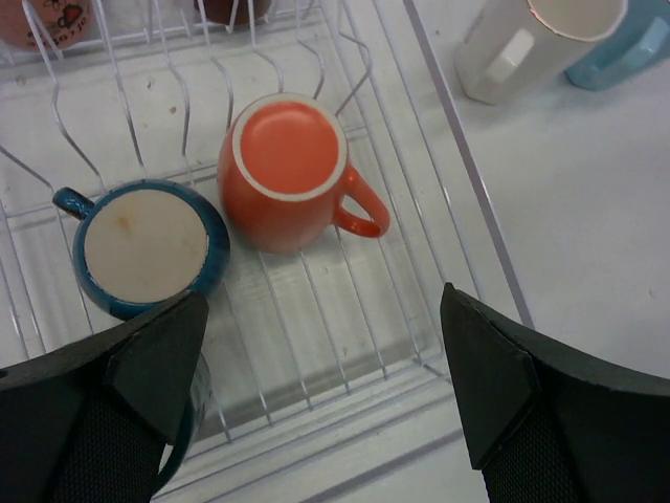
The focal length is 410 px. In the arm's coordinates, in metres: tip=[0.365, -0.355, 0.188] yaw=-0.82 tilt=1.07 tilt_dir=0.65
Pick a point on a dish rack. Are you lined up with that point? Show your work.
Dish rack: pixel (321, 335)
Going straight down, the gripper lands at: (285, 334)
Offset right in the picture: about 0.028 m
Offset up in the picture: about 0.000 m
Picture right, in the arm's axes = (cos(yaw), sin(yaw)) = (cos(-0.82), sin(-0.82)) = (0.682, -0.731)
Picture up, in the arm's axes = (-sin(yaw), cos(yaw)) = (0.731, 0.682)
Move = offset right * picture right + offset up * picture up = 0.028 * (0.682, -0.731) + 0.000 * (0.731, 0.682) = (0.019, -0.020) m
New position = tip + move = (0.365, -0.355) + (0.019, -0.020) = (0.384, -0.375) m
Distance to move = sqrt(0.019^2 + (-0.020)^2) = 0.028 m
Lined up (within 0.02 m)? 0.028 >= 0.02, so no
